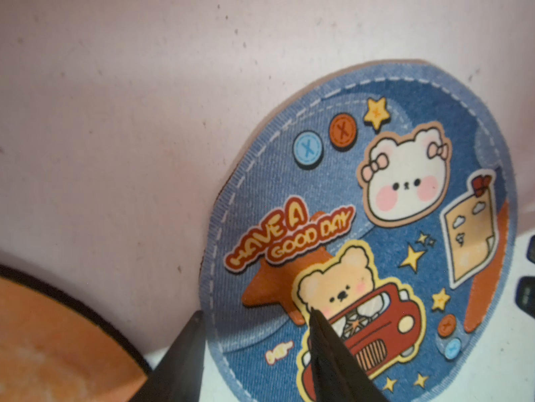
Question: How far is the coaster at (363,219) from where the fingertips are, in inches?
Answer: 2.6in

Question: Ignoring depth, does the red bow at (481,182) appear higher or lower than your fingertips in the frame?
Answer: higher

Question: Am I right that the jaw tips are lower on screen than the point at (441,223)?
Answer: yes

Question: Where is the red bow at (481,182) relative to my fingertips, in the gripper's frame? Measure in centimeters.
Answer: 12.2cm to the right, 4.1cm up and 4.9cm forward

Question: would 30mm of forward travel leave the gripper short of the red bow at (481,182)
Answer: yes

